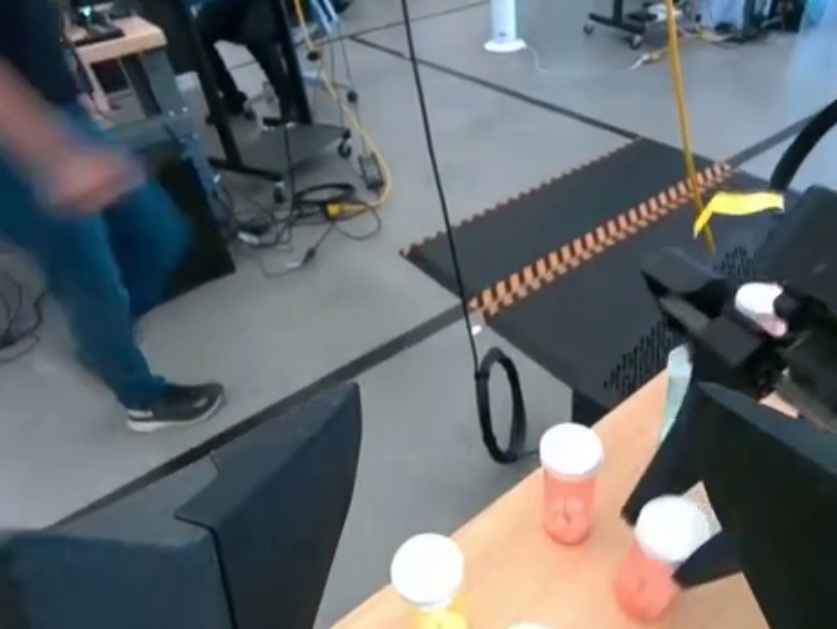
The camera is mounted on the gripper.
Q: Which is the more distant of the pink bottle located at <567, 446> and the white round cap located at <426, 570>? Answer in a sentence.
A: Out of the pink bottle located at <567, 446> and the white round cap located at <426, 570>, the one further from the camera is the pink bottle.
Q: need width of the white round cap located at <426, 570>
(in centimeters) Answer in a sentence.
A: Edge to edge, the white round cap located at <426, 570> spans 2.6 centimeters.
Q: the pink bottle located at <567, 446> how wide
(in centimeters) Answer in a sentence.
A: From the image, the width of the pink bottle located at <567, 446> is estimated at 2.2 centimeters.
